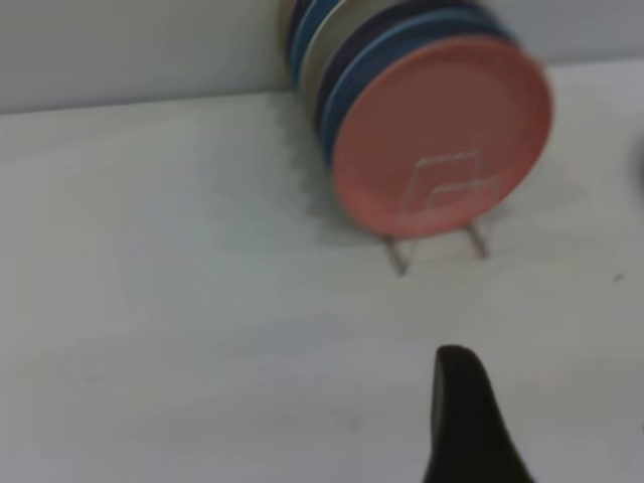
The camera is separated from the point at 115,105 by 73.0 centimeters.
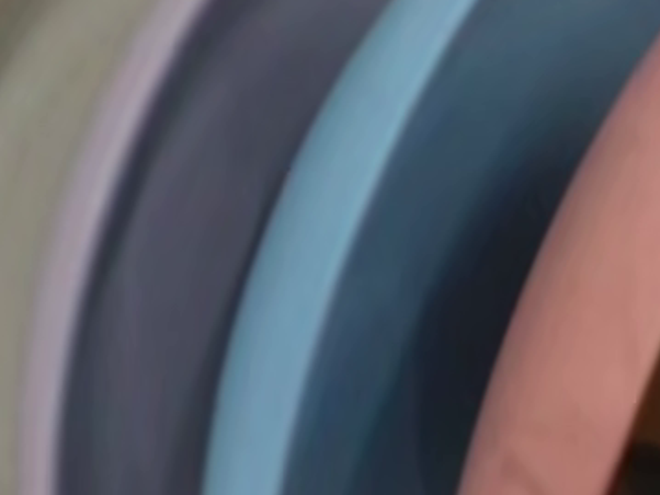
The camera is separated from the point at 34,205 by 19.7 centimeters.
